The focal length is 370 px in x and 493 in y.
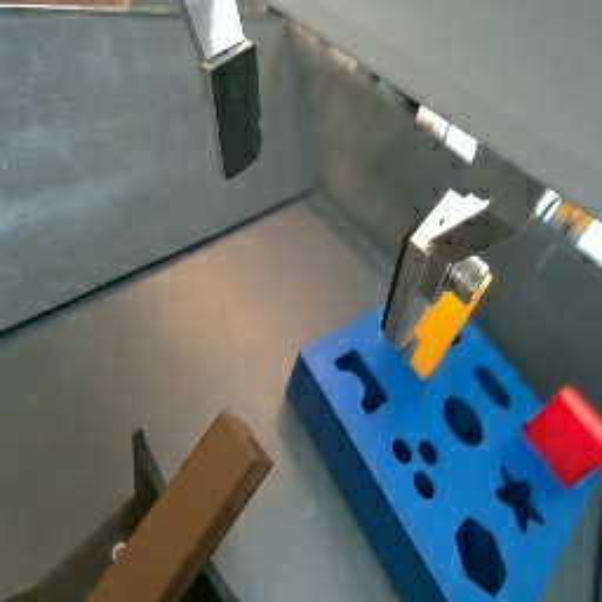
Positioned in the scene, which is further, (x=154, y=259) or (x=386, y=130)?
(x=386, y=130)

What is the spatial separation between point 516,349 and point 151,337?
44.9cm

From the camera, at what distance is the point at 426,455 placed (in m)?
0.34

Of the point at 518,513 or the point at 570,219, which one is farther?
the point at 570,219

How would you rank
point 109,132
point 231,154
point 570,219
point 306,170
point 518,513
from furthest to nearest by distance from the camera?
point 306,170 → point 570,219 → point 109,132 → point 518,513 → point 231,154

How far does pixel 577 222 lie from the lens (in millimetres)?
463

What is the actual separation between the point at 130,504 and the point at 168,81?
35.6 cm

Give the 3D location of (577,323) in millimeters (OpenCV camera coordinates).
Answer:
(340, 20, 437)

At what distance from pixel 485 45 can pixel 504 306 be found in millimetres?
480

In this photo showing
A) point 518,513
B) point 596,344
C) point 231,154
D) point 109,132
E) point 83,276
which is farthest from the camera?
point 596,344

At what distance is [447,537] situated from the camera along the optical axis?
0.29 meters

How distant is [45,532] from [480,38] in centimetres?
32.5

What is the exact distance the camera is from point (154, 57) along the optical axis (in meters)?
0.43

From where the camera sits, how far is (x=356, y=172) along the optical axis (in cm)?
56.6

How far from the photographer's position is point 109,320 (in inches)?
14.36

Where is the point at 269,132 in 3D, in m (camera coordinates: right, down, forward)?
(-0.037, -0.188, 0.545)

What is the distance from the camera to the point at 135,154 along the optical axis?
1.338 ft

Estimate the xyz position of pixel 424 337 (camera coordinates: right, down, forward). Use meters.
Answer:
(0.129, 0.027, 0.362)

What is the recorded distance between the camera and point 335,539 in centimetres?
31.2

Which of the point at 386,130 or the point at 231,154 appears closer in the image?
the point at 231,154

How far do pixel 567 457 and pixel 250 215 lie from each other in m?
0.41

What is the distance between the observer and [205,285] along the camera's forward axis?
0.43m

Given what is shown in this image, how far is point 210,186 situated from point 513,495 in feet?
1.38
